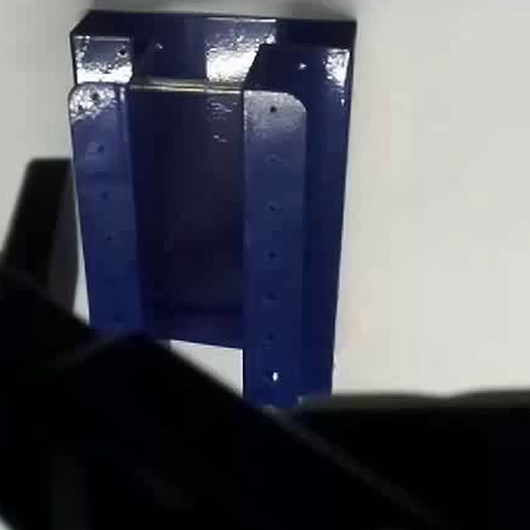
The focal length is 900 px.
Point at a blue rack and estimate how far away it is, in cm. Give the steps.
Pixel: (200, 211)
Edges: (201, 344), (214, 12)
Span in the image = √((214 - 201)² + (344 - 12)²) = 332 px
Actual span ≈ 16.1 cm
Depth = focal length · actual span / span in the image = 900 · 16.1 / 332 = 43.6 cm
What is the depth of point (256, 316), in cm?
41.2
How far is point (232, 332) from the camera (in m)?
0.438
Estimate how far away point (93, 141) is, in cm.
39.4
